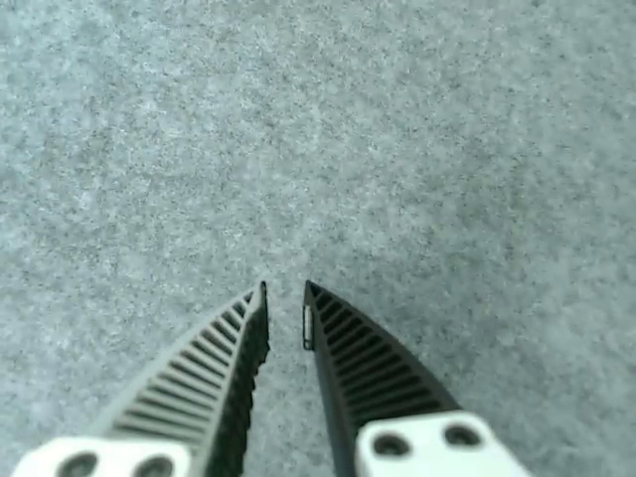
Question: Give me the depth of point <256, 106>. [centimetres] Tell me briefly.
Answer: It's about 18.9cm away.

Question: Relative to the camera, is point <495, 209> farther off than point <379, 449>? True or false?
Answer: True

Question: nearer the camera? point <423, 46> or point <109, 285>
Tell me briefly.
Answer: Point <109, 285> sits closer.

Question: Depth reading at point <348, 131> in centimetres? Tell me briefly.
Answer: I'd estimate 19.4cm.

